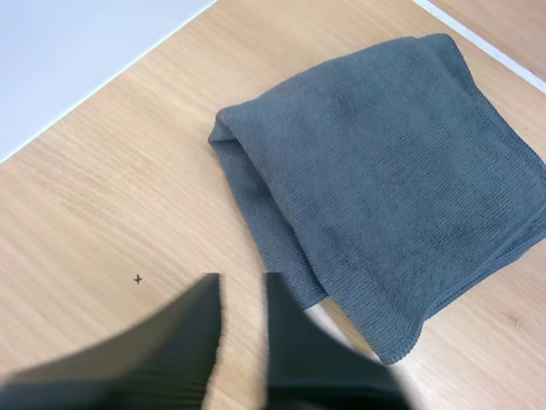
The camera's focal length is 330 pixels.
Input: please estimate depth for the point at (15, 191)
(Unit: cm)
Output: 20.3 centimetres.
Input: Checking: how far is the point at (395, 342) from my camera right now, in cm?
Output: 18.7 centimetres.
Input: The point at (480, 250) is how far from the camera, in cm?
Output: 21.1 centimetres.
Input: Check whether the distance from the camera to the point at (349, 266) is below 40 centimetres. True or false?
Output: True.
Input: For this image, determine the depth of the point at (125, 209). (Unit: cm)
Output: 21.1 centimetres.
